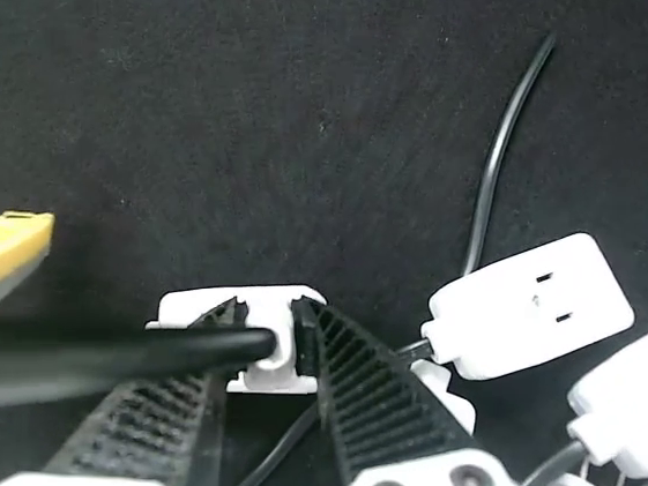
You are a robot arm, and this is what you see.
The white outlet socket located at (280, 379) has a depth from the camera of 126 millimetres.
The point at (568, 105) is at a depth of 184 millimetres.
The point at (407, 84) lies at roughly 190 millimetres from the camera.
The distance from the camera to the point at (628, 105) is 183 millimetres.
